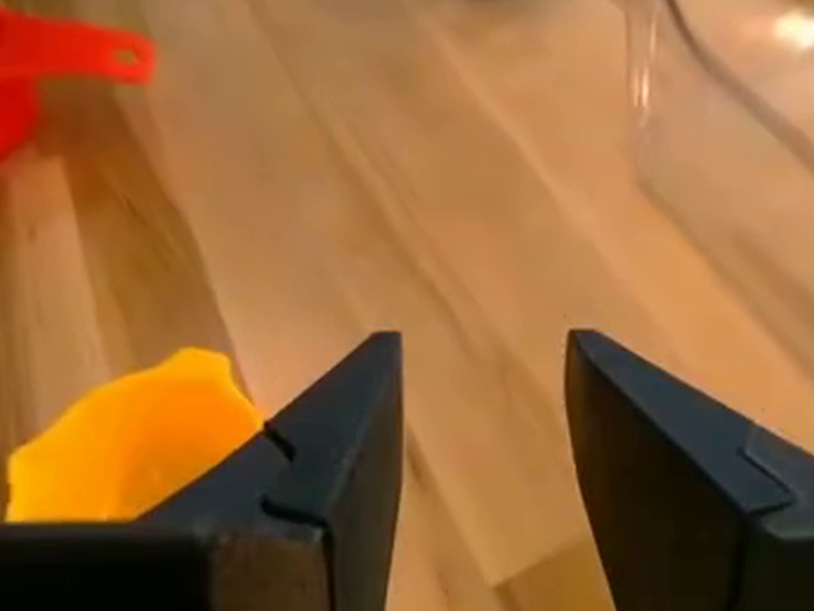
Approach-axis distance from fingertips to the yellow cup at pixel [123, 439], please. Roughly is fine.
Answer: roughly 9 cm
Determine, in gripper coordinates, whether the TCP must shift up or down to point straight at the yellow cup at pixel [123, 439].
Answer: down
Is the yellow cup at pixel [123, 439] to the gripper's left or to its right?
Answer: left
